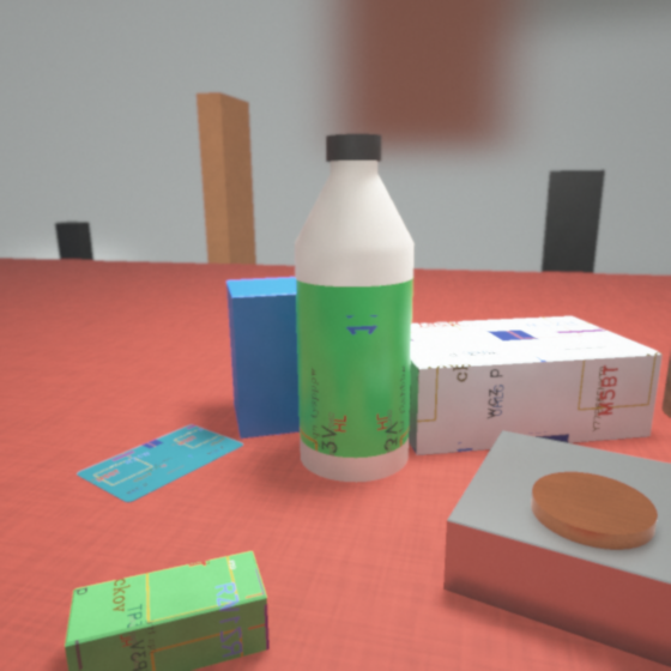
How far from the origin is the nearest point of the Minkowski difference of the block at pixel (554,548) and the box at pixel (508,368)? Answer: Approximately 1.6 in
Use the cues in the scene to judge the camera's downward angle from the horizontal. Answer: Approximately 15 deg
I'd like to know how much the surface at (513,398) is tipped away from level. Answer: Approximately 90 deg
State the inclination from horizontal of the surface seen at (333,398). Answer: Approximately 90 deg
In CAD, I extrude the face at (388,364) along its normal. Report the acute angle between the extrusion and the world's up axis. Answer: Approximately 90 deg
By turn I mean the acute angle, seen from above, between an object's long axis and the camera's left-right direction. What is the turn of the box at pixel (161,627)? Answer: Approximately 19 deg
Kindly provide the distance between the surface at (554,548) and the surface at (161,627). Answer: Approximately 5.6 in
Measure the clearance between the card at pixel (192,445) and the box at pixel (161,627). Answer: Approximately 3.7 in
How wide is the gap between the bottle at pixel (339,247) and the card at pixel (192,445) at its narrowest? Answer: Approximately 1.5 in
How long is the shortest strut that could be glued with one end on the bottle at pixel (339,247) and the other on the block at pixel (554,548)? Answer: Approximately 2.1 in
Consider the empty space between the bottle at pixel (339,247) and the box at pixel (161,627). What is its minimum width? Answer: Approximately 4.0 in
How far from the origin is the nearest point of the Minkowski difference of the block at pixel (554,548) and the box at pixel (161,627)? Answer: Approximately 3.0 in
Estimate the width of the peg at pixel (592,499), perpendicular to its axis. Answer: Approximately 1.8 in
